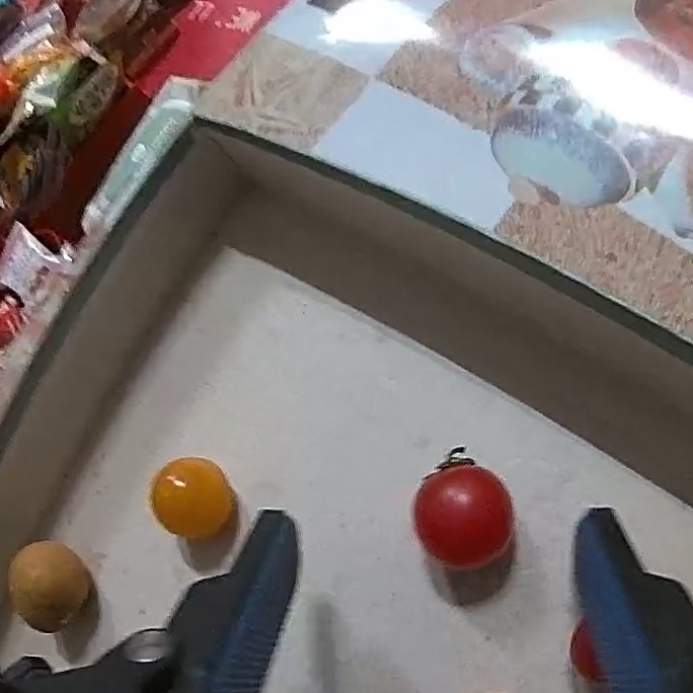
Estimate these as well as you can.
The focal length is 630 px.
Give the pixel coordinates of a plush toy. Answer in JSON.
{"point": null}
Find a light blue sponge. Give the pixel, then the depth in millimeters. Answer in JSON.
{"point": null, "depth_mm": null}
